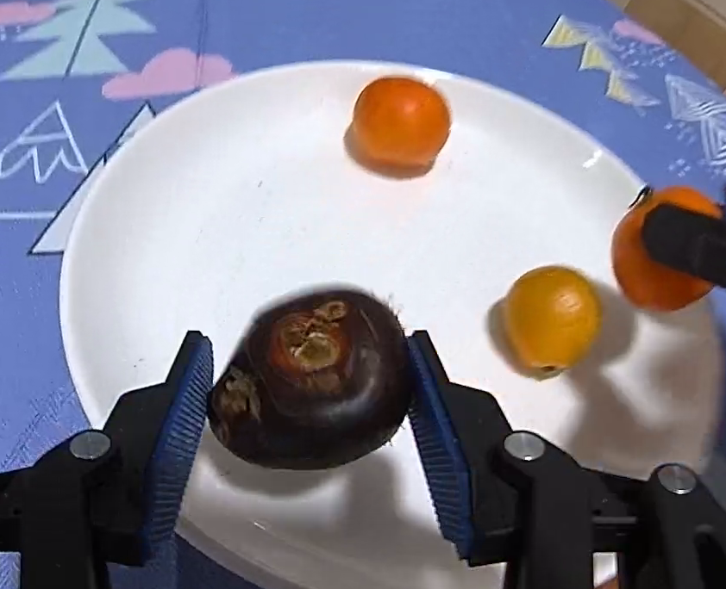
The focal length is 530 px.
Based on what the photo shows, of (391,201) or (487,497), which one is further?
(391,201)

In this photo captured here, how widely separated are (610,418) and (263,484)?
131 millimetres

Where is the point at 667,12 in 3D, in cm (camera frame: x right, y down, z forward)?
(79.4, -66.2, 103.5)

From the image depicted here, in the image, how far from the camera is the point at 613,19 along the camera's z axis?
1.520 feet

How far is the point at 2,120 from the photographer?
23.6 centimetres

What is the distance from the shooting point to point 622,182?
0.241m

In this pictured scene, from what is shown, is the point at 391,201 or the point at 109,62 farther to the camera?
the point at 109,62

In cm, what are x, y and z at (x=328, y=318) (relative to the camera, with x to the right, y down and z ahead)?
(-0.7, 0.5, 11.0)

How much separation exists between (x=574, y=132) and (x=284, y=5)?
0.771ft

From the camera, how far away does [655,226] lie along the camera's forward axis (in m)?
0.145

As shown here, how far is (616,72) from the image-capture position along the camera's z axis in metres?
0.389

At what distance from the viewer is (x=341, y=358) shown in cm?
10.8

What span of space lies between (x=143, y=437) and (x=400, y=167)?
0.667 ft

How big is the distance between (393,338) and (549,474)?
48 millimetres

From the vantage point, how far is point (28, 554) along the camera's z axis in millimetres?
52

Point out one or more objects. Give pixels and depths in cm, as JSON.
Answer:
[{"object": "dark chestnut", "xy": [315, 381], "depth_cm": 10.6}, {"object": "white plate", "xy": [175, 267], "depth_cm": 19.4}]

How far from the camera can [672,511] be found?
65 millimetres

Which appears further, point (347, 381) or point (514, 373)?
point (514, 373)
